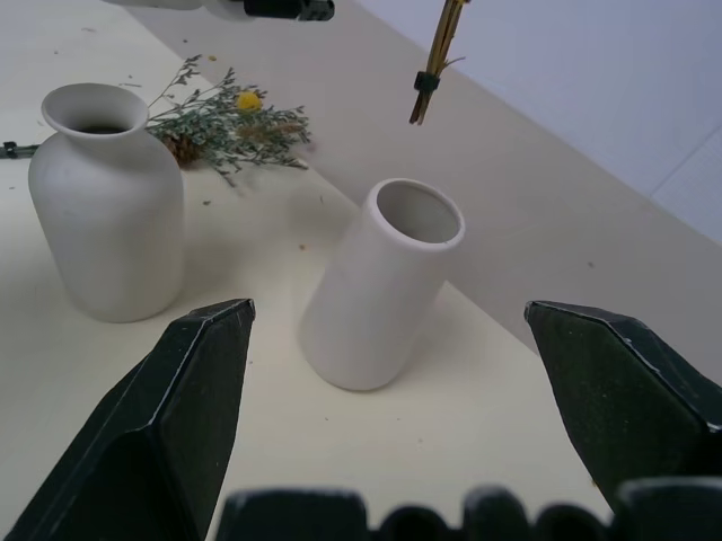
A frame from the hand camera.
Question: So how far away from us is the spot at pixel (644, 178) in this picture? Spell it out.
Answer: sixty-two centimetres

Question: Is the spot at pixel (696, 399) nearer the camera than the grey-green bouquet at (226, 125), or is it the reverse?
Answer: the spot at pixel (696, 399)

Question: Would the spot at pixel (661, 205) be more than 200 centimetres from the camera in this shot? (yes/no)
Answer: no

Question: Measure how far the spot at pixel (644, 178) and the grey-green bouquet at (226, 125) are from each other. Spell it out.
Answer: fifty-six centimetres

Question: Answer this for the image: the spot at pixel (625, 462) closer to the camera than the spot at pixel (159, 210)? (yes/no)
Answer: yes

